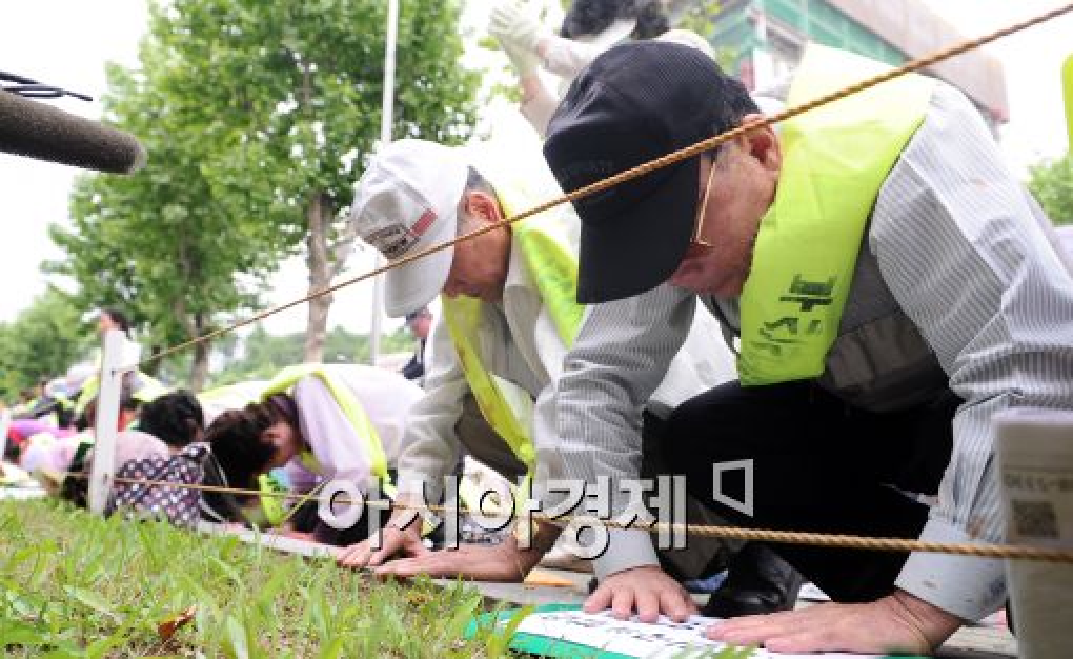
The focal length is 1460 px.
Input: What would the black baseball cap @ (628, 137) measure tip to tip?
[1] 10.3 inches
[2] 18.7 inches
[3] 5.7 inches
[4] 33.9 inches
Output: [1] 10.3 inches
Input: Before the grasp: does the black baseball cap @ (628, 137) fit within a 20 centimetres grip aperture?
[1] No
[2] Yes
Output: [2] Yes
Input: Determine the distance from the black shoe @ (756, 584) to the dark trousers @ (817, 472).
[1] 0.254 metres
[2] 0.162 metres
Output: [2] 0.162 metres
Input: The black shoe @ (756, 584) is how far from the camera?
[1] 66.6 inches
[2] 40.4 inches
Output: [1] 66.6 inches
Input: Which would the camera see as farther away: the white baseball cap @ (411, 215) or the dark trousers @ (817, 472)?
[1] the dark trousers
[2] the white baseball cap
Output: [2] the white baseball cap
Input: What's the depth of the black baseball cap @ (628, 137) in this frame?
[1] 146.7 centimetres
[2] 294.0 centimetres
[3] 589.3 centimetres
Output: [1] 146.7 centimetres
